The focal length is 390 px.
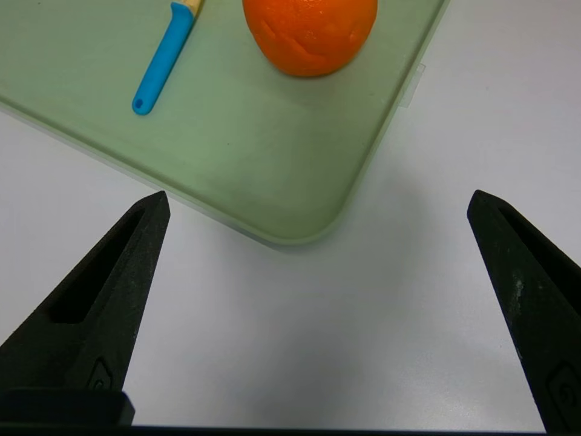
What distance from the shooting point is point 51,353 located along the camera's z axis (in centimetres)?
6.7

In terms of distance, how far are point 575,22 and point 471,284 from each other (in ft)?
0.55

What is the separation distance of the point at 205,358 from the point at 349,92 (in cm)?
18.2

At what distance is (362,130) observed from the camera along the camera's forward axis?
23.9 cm

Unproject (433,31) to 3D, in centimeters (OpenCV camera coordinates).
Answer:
(8.8, -11.6, 24.4)

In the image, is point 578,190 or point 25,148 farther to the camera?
point 25,148

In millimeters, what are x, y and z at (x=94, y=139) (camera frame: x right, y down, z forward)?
(-136, -54, 269)

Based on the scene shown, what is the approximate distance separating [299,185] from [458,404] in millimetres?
145

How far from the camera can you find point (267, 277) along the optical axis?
0.759 feet

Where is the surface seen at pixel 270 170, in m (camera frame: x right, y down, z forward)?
(-0.013, -0.029, 0.243)

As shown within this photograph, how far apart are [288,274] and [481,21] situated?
19.5cm

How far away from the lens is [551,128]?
223 millimetres

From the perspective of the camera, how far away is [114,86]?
27.5 centimetres

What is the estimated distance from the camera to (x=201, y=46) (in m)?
0.27

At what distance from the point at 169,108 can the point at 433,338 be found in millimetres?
217

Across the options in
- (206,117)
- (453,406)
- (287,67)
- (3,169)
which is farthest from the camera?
(3,169)

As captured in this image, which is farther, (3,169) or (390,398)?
(3,169)

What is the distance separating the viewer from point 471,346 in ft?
0.68

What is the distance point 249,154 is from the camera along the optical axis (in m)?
0.25

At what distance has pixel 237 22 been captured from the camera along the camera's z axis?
268 mm

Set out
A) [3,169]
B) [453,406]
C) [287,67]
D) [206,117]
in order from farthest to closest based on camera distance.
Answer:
[3,169] > [206,117] > [287,67] > [453,406]

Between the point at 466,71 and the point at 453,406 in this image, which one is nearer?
the point at 453,406

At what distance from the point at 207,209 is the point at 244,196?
0.93 inches
